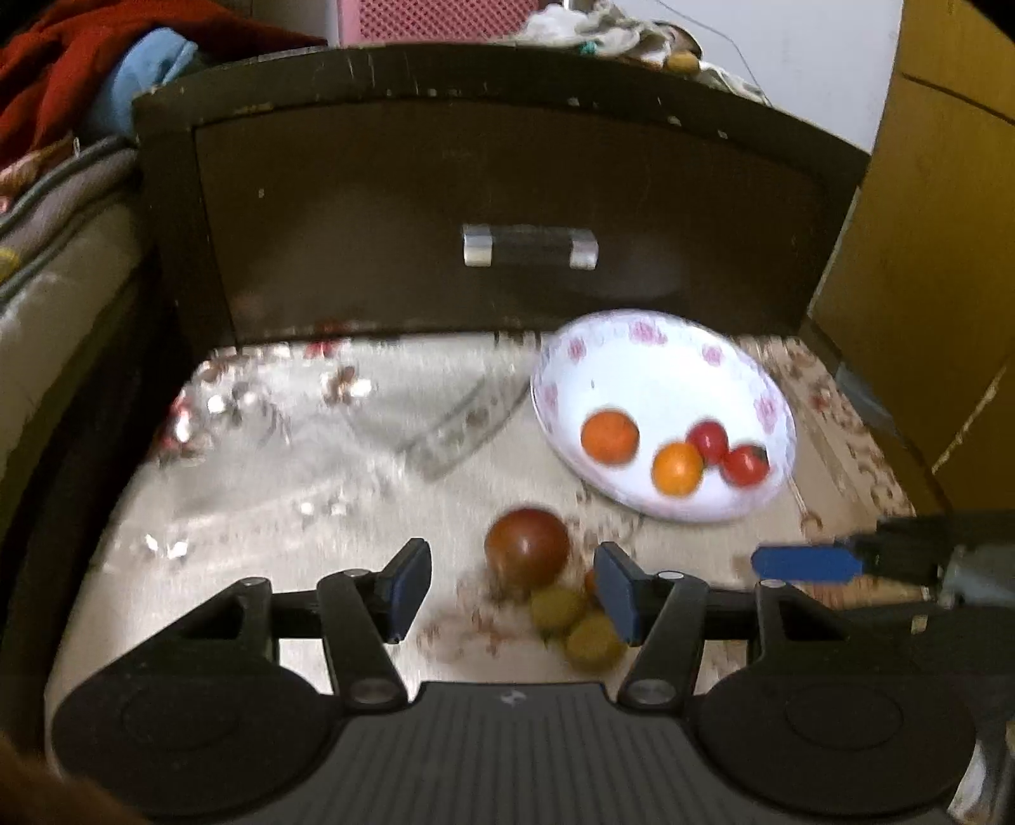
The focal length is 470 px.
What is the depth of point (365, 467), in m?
0.279
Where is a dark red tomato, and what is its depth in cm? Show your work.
Pixel: (527, 547)
Edge pixels: (485, 555), (569, 541)
Size in pixels = √((569 - 485)² + (555 - 541)²) = 85 px
Actual size ≈ 4.1 cm
Distance from the camera = focal length · actual size / size in pixels = 470 · 4.1 / 85 = 22.7 cm
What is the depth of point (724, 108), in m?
0.233
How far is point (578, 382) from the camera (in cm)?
32.7
